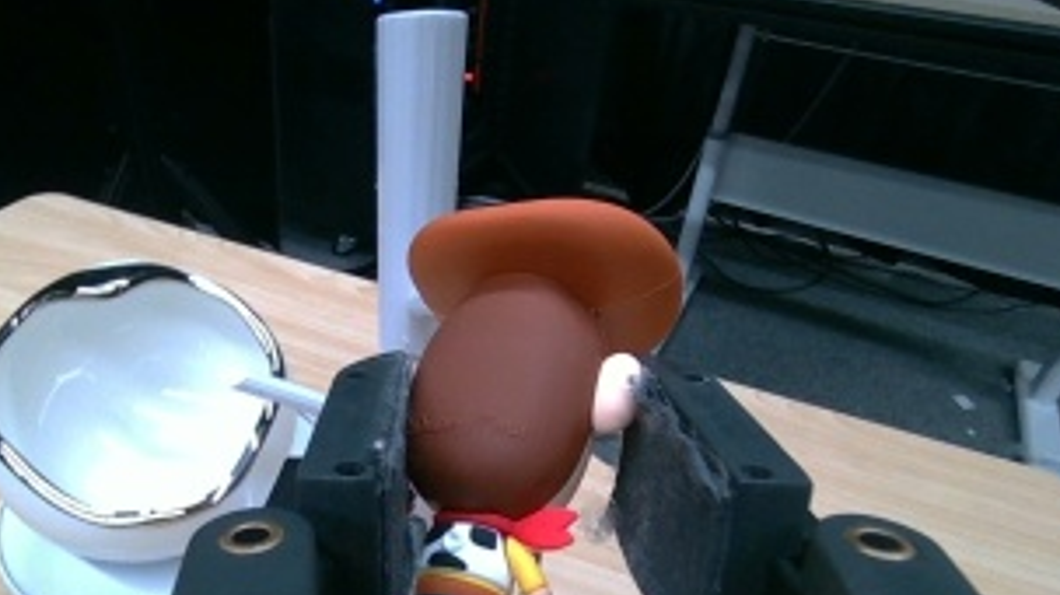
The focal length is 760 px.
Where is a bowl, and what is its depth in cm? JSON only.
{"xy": [127, 446], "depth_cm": 37.4}
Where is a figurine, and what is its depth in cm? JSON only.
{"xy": [543, 274], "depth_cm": 10.8}
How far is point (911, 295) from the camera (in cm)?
179.4
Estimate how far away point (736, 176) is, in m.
1.534
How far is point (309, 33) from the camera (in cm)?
136.3
